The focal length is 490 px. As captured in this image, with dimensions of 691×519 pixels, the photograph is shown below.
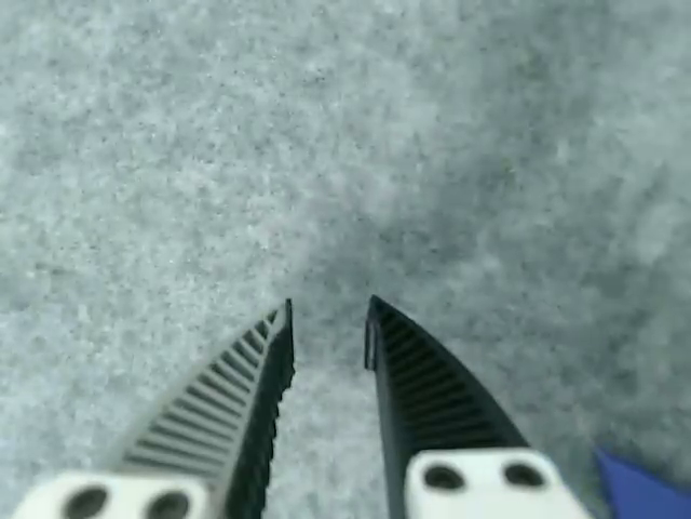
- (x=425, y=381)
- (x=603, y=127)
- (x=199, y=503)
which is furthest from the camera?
(x=603, y=127)

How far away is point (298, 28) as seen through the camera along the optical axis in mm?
125

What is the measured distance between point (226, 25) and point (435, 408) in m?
0.10

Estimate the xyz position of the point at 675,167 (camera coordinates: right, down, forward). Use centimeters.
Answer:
(8.1, -2.1, 11.7)

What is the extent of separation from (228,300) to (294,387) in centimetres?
3.0

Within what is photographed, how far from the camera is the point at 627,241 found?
0.394ft

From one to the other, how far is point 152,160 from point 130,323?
0.148ft

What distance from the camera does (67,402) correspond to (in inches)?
5.51

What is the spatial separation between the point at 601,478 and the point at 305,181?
10.8 centimetres

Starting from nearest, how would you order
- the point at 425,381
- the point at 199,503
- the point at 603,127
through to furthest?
the point at 199,503 → the point at 425,381 → the point at 603,127

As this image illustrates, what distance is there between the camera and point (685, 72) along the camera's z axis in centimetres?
11.5

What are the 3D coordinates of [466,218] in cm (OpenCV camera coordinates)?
(3.4, -0.9, 12.4)

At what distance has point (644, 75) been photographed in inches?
4.58

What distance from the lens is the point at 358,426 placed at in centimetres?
13.1

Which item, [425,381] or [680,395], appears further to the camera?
[680,395]

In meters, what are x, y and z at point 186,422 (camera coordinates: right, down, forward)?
(-0.026, 0.029, 0.086)

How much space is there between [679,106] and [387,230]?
0.07 meters

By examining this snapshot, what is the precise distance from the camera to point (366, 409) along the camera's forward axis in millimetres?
130

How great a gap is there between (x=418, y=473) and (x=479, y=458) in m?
0.01

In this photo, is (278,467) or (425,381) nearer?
(425,381)

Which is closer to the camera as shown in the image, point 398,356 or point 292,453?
point 398,356

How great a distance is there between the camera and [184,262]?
13.3 centimetres

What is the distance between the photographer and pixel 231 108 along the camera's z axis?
0.421ft
